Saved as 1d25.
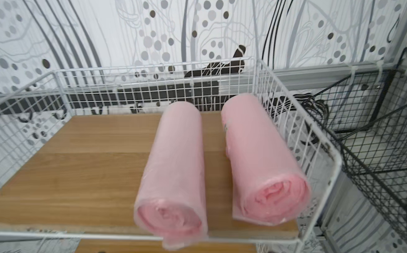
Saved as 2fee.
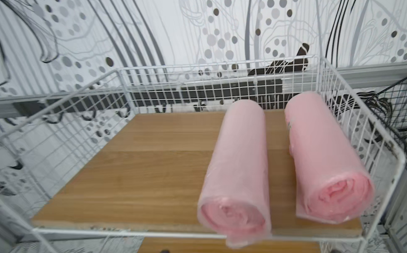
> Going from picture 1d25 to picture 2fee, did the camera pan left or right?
left
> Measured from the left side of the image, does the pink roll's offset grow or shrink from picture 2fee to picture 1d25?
shrink
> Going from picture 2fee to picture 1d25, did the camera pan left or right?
right
